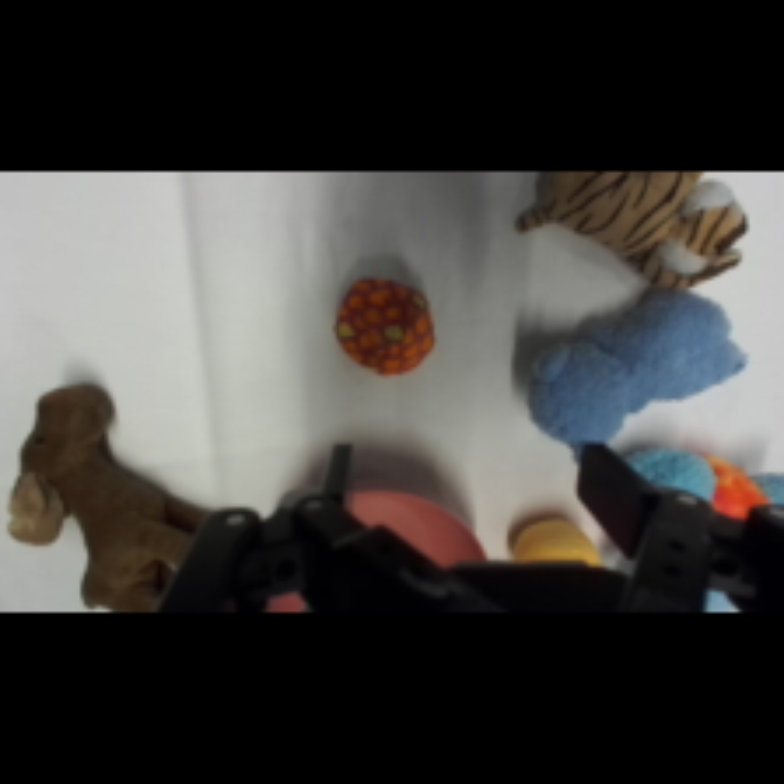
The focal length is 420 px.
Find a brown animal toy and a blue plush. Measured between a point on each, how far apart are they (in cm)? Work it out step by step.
Brown animal toy: pixel (138, 533), depth ≈ 31.2 cm
Blue plush: pixel (673, 344), depth ≈ 28.5 cm
Offset across the image ≈ 40.1 cm
Depth offset = 31.2 - 28.5 = 2.7 cm
Distance = √(offset across the image² + depth offset²) = √(40.1² + 2.7²) = 40.2 cm
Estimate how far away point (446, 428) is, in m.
0.351
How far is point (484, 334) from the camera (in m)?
0.331
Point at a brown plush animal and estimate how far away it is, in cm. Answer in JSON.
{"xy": [677, 229], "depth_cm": 26.7}
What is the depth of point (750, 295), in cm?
33.0
